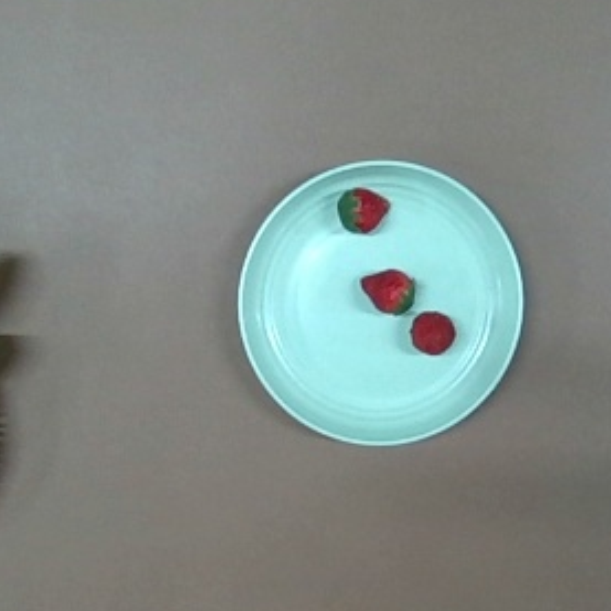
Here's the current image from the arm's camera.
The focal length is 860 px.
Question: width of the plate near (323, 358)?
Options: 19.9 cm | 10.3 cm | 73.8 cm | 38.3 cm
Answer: 19.9 cm

